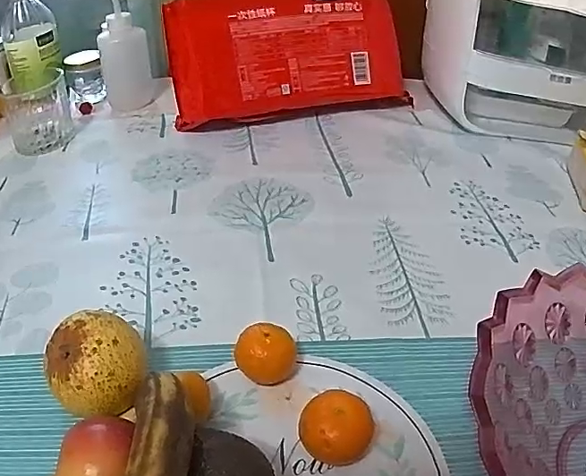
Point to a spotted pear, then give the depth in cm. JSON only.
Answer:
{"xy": [95, 364], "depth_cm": 30.5}

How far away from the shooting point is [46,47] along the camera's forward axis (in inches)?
25.44

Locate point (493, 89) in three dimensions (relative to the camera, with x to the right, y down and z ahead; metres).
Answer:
(0.237, -0.188, 0.616)

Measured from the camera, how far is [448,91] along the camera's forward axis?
2.182 feet

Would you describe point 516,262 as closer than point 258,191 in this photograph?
Yes

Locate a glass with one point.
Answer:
(38, 112)

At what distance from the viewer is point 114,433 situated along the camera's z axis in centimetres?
26.3

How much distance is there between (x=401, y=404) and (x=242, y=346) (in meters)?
0.12

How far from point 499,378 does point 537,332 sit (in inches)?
2.48

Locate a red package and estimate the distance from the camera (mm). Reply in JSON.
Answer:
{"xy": [287, 54], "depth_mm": 616}

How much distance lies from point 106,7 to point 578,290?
24.47 inches

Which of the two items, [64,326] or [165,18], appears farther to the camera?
[165,18]

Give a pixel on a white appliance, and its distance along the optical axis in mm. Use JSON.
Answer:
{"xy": [533, 27], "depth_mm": 585}

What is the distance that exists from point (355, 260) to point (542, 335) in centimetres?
17.0

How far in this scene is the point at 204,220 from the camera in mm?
502

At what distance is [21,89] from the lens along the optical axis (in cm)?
65.6

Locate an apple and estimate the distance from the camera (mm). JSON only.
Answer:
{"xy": [90, 474], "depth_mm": 244}

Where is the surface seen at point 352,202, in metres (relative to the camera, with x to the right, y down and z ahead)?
(0.058, -0.035, 0.534)

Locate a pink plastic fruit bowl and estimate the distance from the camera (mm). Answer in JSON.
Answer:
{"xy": [529, 429], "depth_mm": 321}

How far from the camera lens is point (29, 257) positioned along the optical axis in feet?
1.51

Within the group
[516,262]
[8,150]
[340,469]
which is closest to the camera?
[340,469]

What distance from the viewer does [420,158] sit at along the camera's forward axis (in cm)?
61.0

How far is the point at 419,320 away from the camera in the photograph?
41.7 cm
